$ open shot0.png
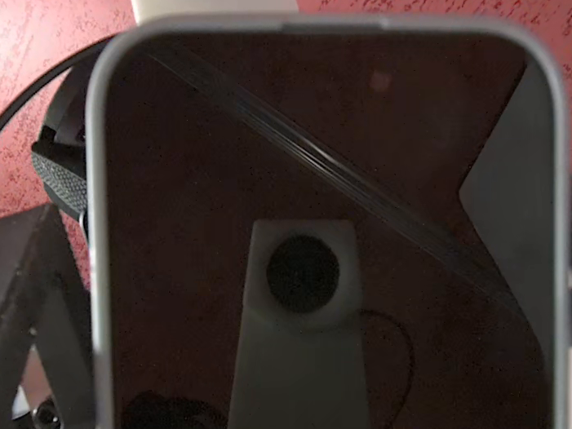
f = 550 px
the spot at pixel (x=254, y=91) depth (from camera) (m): 0.087
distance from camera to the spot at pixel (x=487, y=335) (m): 0.083
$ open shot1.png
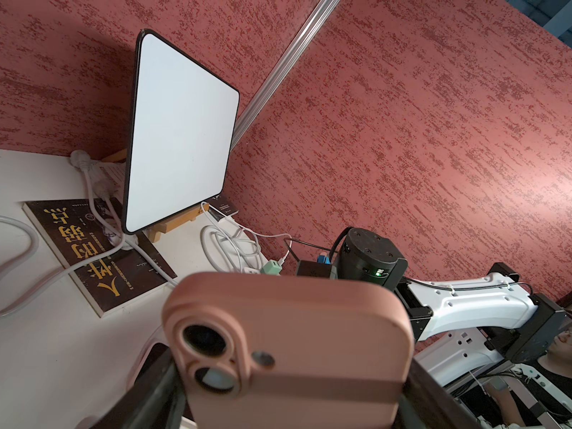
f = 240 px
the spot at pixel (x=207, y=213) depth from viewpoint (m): 0.740
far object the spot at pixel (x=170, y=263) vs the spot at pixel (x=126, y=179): spot at pixel (x=170, y=263)
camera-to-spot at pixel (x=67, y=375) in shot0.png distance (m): 0.129
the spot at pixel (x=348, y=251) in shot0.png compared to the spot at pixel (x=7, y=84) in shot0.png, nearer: spot at pixel (x=348, y=251) in shot0.png
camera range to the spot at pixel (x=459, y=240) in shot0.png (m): 0.085
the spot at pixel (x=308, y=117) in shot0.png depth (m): 0.087
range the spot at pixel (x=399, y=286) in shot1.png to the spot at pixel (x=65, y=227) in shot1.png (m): 0.513
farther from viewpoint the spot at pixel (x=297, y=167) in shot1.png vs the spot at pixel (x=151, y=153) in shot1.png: spot at pixel (x=297, y=167) in shot1.png
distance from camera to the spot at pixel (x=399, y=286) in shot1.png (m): 0.333
